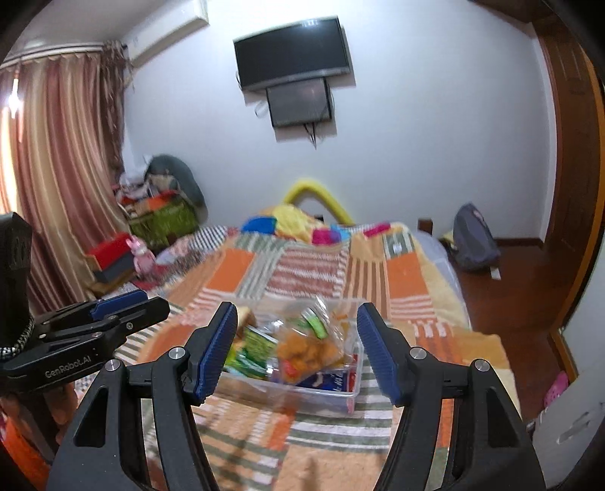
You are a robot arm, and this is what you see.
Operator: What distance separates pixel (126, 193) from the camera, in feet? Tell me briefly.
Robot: The camera's distance to pixel (126, 193) comes out to 5.0 feet.
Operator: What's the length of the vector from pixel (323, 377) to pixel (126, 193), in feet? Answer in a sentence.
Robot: Pixel (126, 193) lies at a distance from pixel (323, 377) of about 6.7 feet.
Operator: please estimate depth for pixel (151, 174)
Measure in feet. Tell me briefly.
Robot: Along the camera's viewing axis, pixel (151, 174) is 5.3 feet out.
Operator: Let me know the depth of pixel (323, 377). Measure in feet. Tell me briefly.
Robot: Pixel (323, 377) is at a depth of 0.8 feet.
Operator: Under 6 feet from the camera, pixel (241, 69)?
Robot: Yes
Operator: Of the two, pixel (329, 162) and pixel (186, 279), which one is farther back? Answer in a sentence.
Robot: Looking at pixel (329, 162) and pixel (186, 279), the one further back is pixel (329, 162).
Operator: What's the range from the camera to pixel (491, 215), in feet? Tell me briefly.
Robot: The scene depth at pixel (491, 215) is 4.3 feet.
